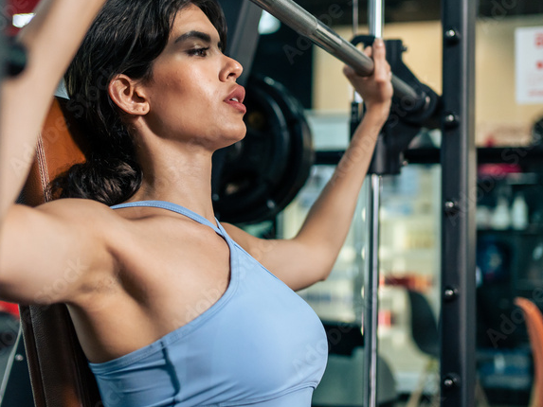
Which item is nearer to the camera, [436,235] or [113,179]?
[113,179]

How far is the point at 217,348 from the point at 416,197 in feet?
17.0

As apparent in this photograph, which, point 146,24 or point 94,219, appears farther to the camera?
point 146,24

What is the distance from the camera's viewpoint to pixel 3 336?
4.00 m

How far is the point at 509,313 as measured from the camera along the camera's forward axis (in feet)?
16.5

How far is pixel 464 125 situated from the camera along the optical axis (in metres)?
1.61

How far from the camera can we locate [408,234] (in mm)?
6023

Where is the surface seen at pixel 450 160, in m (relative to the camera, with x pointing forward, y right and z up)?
(1.61, 0.38, 0.09)

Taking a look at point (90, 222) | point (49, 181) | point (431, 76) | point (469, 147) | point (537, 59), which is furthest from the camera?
point (431, 76)

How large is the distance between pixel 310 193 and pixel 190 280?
4580 mm

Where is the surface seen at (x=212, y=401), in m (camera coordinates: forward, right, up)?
(1.03, -0.08, -0.26)

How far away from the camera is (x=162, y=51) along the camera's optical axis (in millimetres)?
1231

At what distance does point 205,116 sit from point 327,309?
467cm

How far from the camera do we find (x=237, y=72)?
4.07 ft

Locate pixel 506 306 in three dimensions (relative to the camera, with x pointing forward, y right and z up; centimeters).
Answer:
(506, 156, -68)

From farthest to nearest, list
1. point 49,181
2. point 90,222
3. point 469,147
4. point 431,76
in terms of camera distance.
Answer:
point 431,76 → point 469,147 → point 49,181 → point 90,222

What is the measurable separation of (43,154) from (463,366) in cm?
96

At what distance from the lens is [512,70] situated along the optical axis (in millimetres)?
3345

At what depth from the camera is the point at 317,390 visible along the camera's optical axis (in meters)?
2.32

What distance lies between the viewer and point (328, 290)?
5.82 metres

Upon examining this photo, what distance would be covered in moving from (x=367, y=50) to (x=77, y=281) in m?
0.92

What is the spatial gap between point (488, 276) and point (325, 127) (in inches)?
64.3

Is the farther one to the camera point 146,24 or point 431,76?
point 431,76
